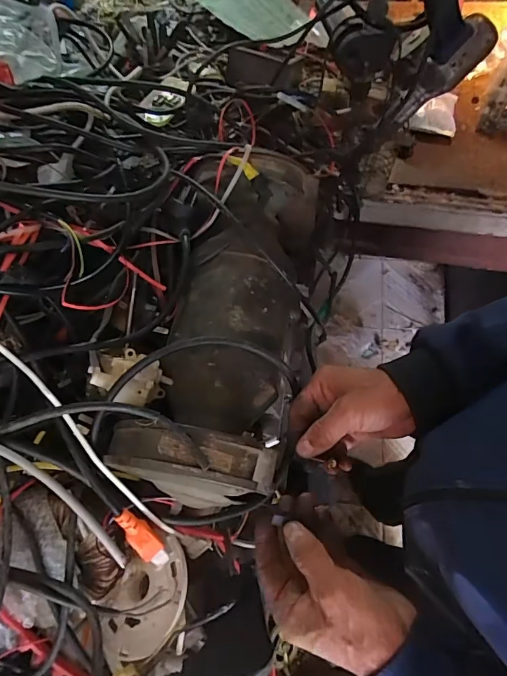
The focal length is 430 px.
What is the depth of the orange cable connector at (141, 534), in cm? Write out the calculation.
Edges: (121, 512), (164, 564)
True span ≈ 6.2 cm
Span in the image = sqrt((164 - 121)^2 + (564 - 512)^2) = 67 px
Depth = focal length * true span / span in the image = 430 * 6.2 / 67 = 39.8 cm
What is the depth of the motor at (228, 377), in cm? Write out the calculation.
Edges: (315, 180), (176, 500)
True span ≈ 37.3 cm
Span in the image = sqrt((315 - 176)^2 + (500 - 180)^2) = 349 px
Depth = focal length * true span / span in the image = 430 * 37.3 / 349 = 46.0 cm
